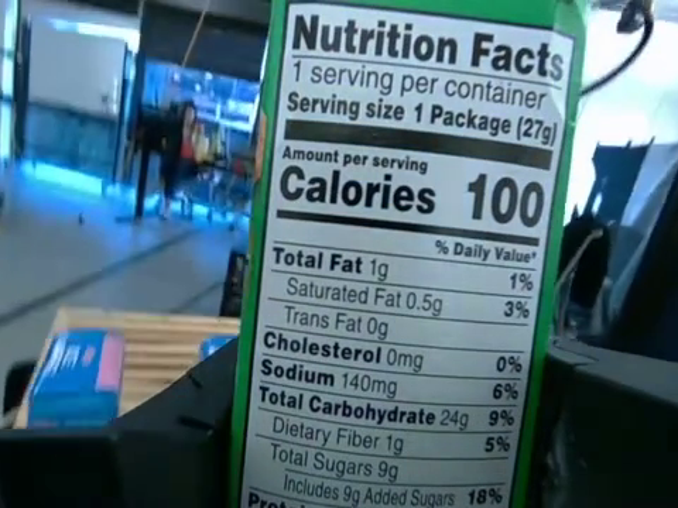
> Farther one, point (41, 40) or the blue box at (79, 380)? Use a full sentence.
Out of point (41, 40) and the blue box at (79, 380), the one further from the camera is point (41, 40).
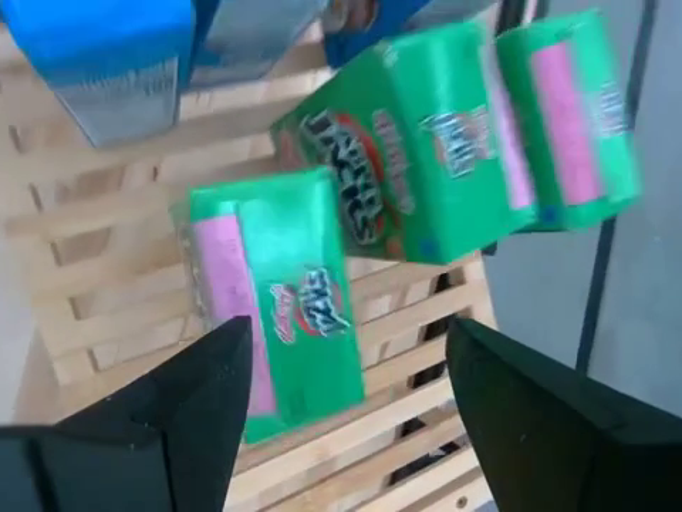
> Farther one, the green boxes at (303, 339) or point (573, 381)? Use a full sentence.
Out of the green boxes at (303, 339) and point (573, 381), the one further from the camera is the green boxes at (303, 339).
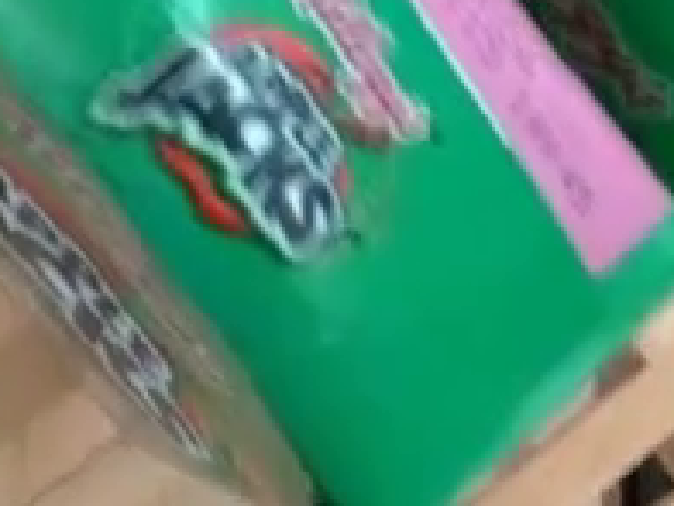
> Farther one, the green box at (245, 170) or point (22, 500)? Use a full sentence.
Out of the green box at (245, 170) and point (22, 500), the one further from the camera is point (22, 500).
